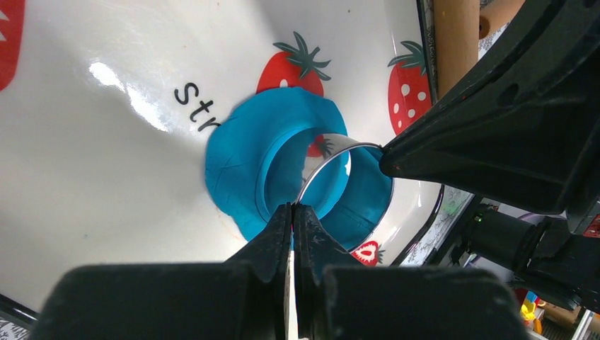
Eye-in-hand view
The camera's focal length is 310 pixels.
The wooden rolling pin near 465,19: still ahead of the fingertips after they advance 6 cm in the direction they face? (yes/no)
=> yes
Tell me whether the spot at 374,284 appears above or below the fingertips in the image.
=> below
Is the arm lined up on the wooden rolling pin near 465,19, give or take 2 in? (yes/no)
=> no
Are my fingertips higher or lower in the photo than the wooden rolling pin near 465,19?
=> lower
